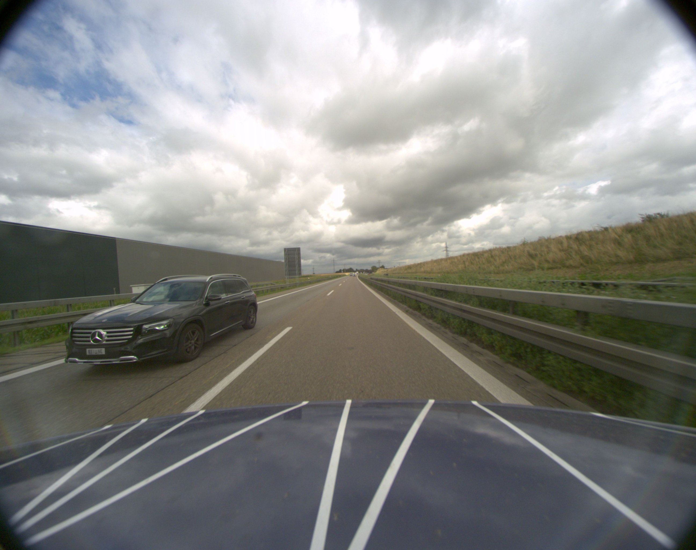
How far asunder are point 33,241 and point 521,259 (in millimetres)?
81886

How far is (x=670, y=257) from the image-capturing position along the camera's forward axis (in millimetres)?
18150

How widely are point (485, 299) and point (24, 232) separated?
71163mm

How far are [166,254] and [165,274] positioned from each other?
246 inches

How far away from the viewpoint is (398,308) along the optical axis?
11.3m

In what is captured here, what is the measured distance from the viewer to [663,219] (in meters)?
21.7

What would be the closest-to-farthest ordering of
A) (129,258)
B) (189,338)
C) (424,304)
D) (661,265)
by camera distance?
(189,338) → (424,304) → (661,265) → (129,258)

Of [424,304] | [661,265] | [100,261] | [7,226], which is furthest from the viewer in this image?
[100,261]

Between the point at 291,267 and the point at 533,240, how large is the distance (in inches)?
1694

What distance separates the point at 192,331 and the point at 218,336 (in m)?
1.06

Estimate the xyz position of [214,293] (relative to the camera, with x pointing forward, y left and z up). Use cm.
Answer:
(633, 348, -42)

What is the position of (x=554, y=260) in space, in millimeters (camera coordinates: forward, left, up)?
(28951, -24286, 2056)

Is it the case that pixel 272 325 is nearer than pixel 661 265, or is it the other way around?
pixel 272 325

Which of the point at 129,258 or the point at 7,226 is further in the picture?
the point at 129,258

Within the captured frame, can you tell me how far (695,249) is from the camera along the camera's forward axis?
56.8ft

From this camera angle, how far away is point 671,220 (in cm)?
2108

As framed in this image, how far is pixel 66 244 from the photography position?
48978 millimetres

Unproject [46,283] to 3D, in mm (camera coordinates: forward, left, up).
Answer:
(45436, 56243, -1142)

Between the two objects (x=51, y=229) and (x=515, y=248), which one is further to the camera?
(x=51, y=229)

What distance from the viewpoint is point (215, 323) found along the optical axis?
550 centimetres

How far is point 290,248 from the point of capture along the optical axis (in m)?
49.7

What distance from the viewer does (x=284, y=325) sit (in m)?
8.42

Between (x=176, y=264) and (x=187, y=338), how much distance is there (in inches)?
3573
